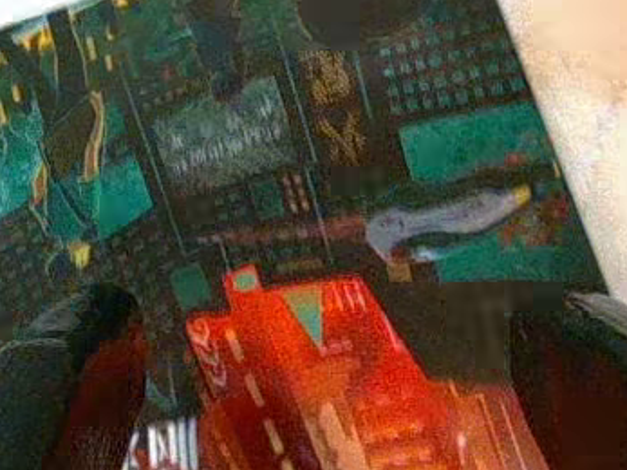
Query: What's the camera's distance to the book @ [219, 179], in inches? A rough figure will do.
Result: 6
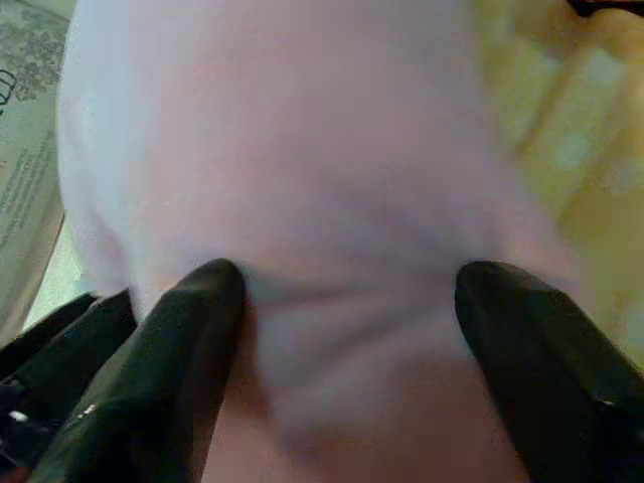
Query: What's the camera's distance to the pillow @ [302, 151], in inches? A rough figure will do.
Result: 4
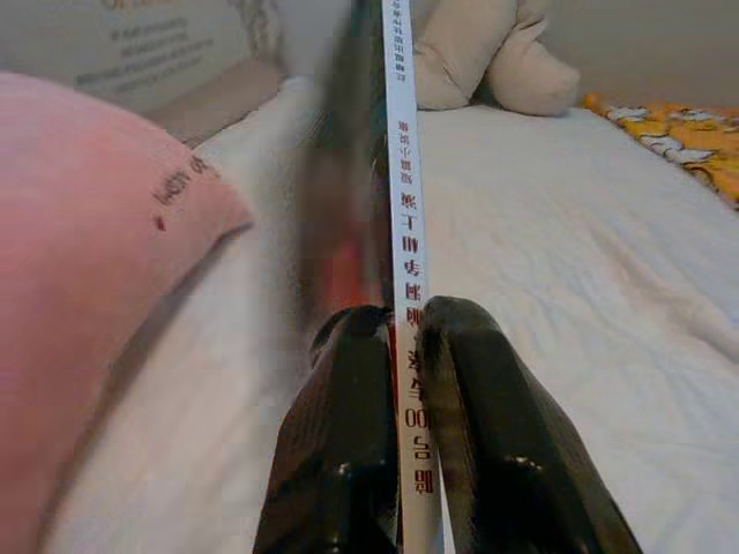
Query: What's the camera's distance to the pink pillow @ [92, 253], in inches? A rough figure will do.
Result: 11
